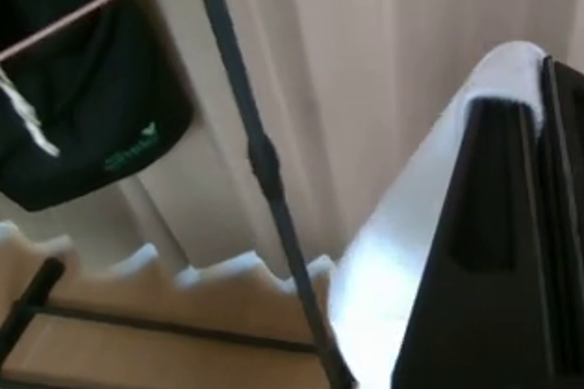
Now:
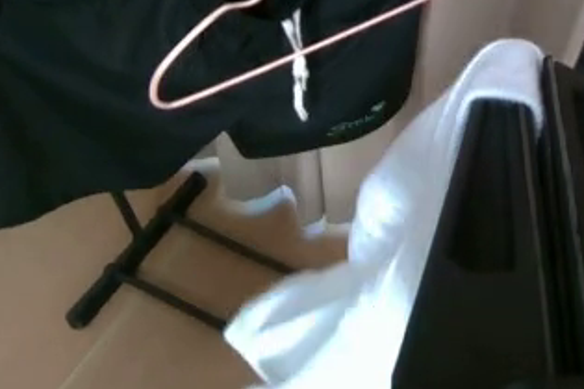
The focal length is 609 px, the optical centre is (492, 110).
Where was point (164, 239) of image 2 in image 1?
[26, 333]
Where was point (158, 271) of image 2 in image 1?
[25, 366]
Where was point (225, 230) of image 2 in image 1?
[94, 306]
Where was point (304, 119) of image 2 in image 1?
[58, 155]
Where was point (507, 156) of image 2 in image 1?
on the gripper
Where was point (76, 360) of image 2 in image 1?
out of view
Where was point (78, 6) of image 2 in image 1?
out of view
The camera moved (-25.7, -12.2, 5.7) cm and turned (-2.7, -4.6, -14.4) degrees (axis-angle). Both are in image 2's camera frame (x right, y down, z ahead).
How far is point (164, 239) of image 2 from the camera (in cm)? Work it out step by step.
Same point in image 1: (26, 333)
Lens distortion: too large to triangulate
Depth ≈ 136.3 cm
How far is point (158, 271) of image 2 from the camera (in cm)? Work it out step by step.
Same point in image 1: (25, 366)
Lens distortion: too large to triangulate
Depth ≈ 131.7 cm
